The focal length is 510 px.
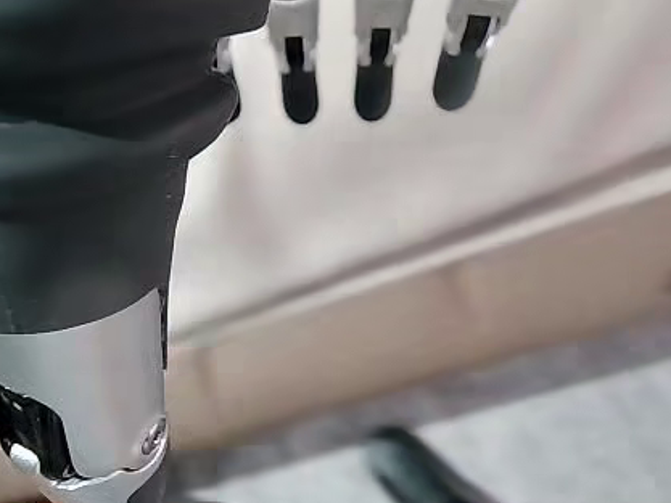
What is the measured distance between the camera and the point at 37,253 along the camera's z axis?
58mm

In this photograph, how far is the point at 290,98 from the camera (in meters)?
0.158

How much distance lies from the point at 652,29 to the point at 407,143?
0.141 meters

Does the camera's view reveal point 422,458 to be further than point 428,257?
Yes

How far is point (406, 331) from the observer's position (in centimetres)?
39.2

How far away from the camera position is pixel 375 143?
0.985 feet

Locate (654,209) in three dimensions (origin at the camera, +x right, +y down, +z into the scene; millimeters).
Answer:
(221, -29, 374)

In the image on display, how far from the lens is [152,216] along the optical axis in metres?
0.068

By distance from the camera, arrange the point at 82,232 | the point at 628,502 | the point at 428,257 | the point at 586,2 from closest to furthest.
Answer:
the point at 82,232
the point at 586,2
the point at 428,257
the point at 628,502

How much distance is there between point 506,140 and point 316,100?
0.187 metres

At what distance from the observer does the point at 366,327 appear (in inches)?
15.43

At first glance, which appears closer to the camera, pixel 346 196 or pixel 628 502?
pixel 346 196

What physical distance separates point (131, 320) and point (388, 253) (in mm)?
294

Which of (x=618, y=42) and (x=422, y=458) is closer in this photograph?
(x=618, y=42)

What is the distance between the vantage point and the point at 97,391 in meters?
0.075

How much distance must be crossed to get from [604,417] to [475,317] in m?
0.294

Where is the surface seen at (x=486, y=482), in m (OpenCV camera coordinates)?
(0.163, 0.251, 0.572)

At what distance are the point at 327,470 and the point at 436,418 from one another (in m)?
0.140

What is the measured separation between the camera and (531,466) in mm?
571

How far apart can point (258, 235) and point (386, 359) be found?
0.480 feet

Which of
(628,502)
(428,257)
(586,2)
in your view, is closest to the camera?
(586,2)

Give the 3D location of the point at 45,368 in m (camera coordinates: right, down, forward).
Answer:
(-0.040, 0.016, 0.069)

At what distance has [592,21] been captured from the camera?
0.926 feet
